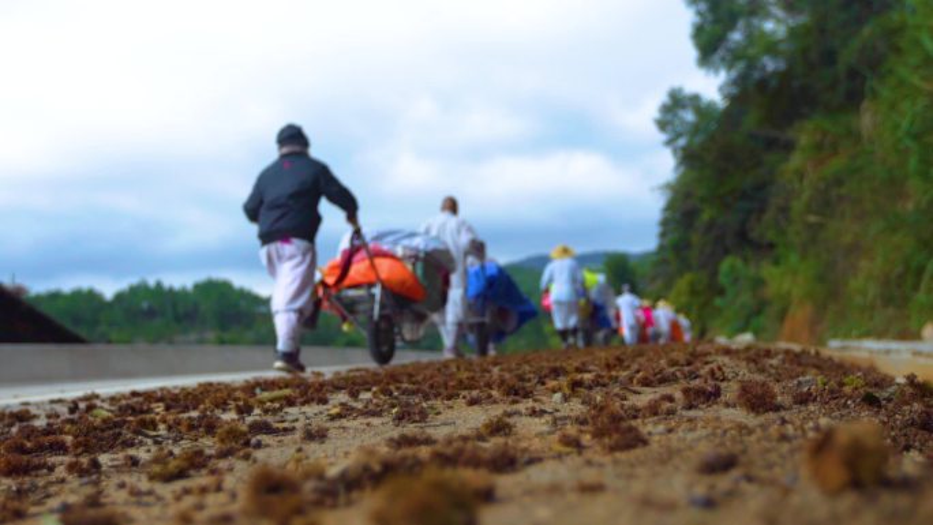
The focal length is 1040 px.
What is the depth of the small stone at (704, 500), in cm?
177.1
